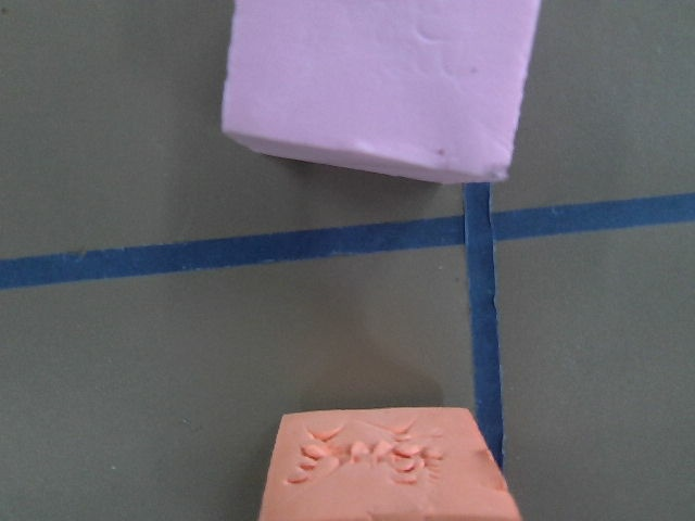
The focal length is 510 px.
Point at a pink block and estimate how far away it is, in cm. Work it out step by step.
Position in the image: (394, 87)
Opposite edges: (225, 91), (522, 91)
Size in the image = 522 - 225 = 297 px
Actual size ≈ 6.2 cm
Distance = focal length × actual size / size in the image = 510 × 6.2 / 297 = 10.6 cm
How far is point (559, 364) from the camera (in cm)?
17.8
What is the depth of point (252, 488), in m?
0.179
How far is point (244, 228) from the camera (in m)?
0.166
